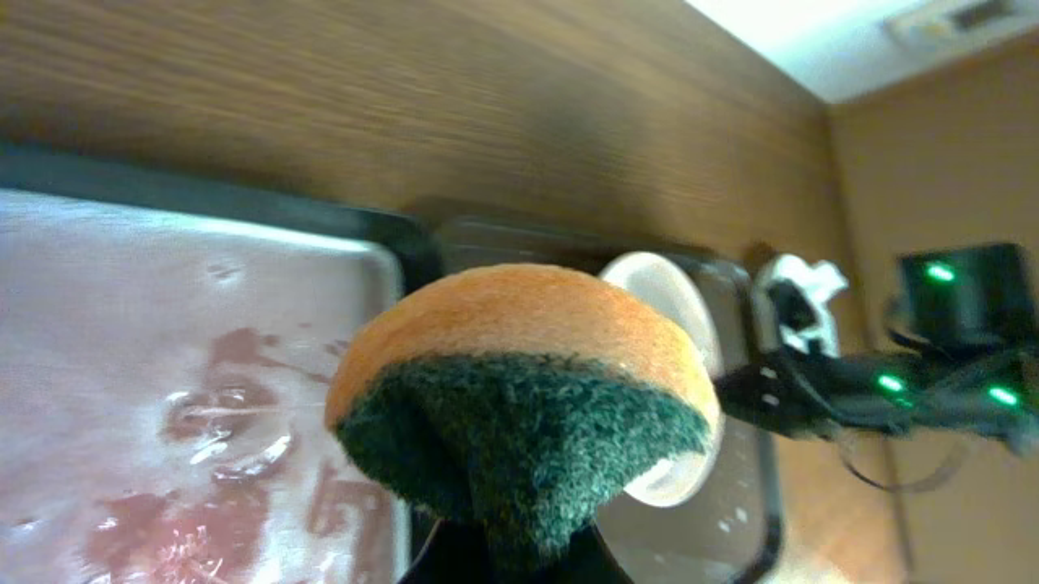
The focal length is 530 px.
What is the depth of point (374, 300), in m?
0.263
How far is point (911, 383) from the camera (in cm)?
35.6
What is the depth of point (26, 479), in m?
0.170
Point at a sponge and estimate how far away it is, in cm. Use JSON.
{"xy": [521, 383], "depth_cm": 6.8}
